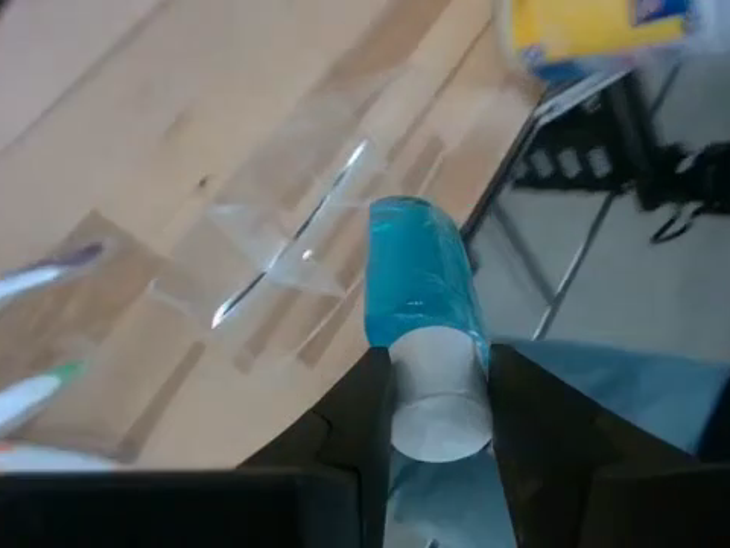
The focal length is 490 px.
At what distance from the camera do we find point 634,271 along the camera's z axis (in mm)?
2652

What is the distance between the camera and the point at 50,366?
261 millimetres

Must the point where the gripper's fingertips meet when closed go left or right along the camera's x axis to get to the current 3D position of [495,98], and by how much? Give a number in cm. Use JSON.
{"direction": "right", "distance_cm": 10.2}

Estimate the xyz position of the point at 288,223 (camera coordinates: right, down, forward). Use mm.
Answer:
(-50, -34, 333)

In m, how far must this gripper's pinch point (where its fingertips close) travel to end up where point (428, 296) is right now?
0.016

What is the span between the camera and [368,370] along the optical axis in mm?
91

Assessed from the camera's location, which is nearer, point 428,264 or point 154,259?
point 428,264

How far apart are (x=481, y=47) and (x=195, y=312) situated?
1.061 ft

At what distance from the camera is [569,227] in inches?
85.29

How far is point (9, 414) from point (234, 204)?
156 mm

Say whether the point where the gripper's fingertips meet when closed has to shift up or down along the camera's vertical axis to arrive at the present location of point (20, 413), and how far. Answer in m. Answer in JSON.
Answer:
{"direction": "down", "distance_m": 0.047}

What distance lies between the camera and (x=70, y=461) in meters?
0.268

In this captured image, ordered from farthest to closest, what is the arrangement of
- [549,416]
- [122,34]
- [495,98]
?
[495,98], [122,34], [549,416]

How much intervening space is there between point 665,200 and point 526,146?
0.278 metres

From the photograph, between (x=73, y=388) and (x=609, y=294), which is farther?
(x=609, y=294)

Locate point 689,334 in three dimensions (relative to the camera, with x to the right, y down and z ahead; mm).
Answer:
(2293, 424, 3304)

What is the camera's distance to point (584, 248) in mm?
2280

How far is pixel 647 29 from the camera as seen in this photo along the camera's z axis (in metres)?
0.344

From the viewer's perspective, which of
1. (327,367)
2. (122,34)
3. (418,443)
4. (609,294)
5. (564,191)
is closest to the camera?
(418,443)

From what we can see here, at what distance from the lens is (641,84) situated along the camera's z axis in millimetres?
577

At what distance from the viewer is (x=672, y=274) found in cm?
297.5

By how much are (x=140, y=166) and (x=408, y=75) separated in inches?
8.24

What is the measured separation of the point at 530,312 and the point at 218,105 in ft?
6.442

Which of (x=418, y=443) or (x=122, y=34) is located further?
(x=122, y=34)

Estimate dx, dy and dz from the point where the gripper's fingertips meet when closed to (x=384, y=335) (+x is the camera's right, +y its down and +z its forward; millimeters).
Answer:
(-13, -7, 0)

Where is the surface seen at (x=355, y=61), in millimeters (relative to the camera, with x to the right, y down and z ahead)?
(-6, -149, 348)

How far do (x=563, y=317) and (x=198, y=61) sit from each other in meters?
2.235
